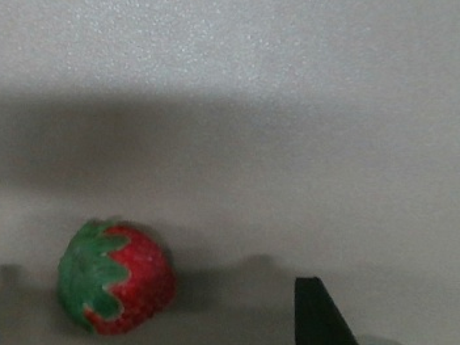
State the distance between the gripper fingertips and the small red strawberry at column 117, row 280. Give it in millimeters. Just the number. 28
